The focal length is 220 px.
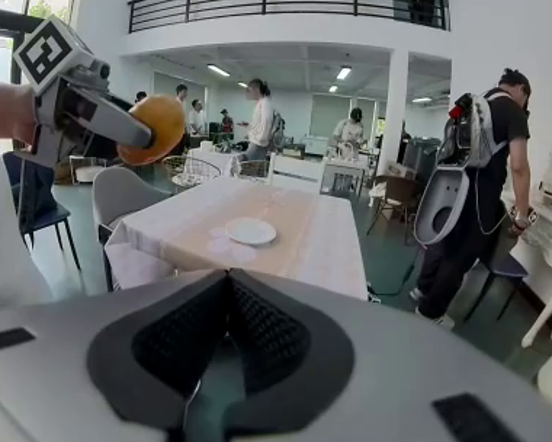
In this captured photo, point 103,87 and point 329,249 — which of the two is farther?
point 329,249

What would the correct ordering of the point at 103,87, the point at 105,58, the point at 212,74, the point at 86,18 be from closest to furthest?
the point at 103,87
the point at 86,18
the point at 105,58
the point at 212,74

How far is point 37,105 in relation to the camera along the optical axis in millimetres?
115

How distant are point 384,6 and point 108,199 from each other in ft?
14.622

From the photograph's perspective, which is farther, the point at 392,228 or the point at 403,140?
the point at 403,140

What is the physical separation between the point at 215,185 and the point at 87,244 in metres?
1.441

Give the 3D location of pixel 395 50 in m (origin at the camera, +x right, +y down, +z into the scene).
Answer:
(1.973, -2.428, 2.565)

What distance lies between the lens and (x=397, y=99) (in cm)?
288.2

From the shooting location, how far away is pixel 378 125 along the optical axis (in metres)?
6.041

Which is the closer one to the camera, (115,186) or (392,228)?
(115,186)

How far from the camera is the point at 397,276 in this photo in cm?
185.5

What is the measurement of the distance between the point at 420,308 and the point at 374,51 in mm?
3863

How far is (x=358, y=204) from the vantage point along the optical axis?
11.122 ft

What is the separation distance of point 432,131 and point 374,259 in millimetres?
6452

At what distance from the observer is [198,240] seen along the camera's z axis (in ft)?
1.938

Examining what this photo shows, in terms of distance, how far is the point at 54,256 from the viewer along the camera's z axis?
4.086ft

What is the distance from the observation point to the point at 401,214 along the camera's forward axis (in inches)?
110.27

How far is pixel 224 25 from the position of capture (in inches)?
109.00

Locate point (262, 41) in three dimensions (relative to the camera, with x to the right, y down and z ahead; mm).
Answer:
(-121, -2894, 2816)

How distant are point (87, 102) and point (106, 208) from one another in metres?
0.999

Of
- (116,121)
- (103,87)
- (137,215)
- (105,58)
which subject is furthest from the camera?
(105,58)

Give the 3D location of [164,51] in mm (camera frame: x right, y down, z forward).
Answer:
(-2248, -3451, 3260)

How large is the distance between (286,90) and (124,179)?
6171mm
